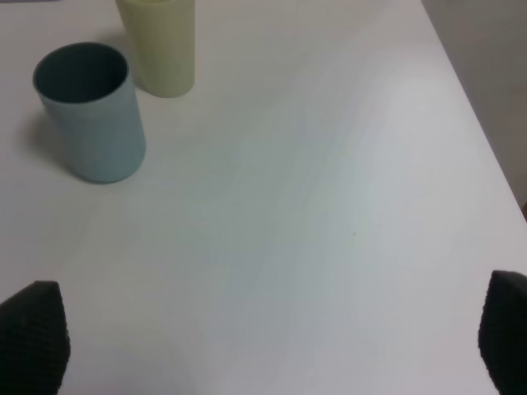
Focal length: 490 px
1. Width of the teal cup at (90,114) please. Give it in centimeters. Just the number.
6
2. What size is the teal cup at (90,114) along its longest edge? Give it in centimeters. Just the number.
11
3. Which is nearer to us in this shot, the pale yellow-green cup at (158,45) or the teal cup at (90,114)?
teal cup
4. Estimate the real-world distance between the teal cup at (90,114) and the pale yellow-green cup at (158,45). Give it in centimeters. Just the number.
11
